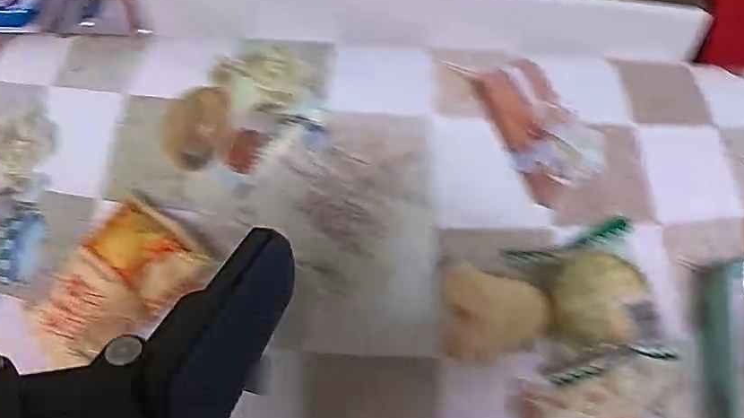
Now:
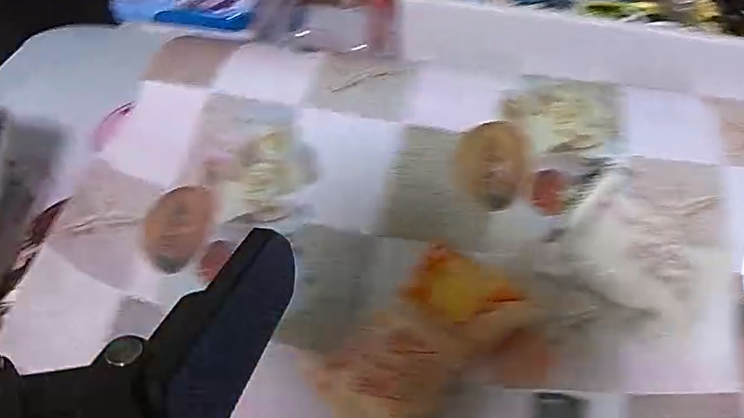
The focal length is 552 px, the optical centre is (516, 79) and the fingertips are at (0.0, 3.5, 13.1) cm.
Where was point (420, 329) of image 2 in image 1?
[93, 276]
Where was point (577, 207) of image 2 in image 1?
[263, 163]
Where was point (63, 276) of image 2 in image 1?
out of view
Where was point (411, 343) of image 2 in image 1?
[84, 287]
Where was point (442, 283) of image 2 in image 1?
[113, 234]
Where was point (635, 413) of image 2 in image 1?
[309, 371]
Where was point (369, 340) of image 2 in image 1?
[56, 286]
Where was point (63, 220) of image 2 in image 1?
out of view
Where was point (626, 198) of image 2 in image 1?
[308, 153]
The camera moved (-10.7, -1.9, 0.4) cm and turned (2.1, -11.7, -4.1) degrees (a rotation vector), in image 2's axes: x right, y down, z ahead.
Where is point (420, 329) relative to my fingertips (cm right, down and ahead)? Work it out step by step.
Same point in image 1: (93, 276)
Lens distortion: too large to triangulate
Estimated depth ≈ 19.0 cm
Right of the camera ≈ -3.6 cm
Down from the camera ≈ 9.4 cm
From the fingertips = (right, down, depth) - fingertips = (-3.6, 9.4, 19.0) - (0.0, 3.5, 13.1) = (-3.6, 5.9, 5.9) cm
Between the fingers? no
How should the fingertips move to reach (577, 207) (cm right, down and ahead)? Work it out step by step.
Same point in image 1: (263, 163)
Lens distortion: too large to triangulate
Estimated depth ≈ 26.8 cm
Right of the camera ≈ 3.1 cm
Down from the camera ≈ 6.4 cm
From the fingertips = (right, down, depth) - fingertips = (3.1, 6.4, 26.8) - (0.0, 3.5, 13.1) = (3.1, 2.9, 13.7) cm
Between the fingers? no
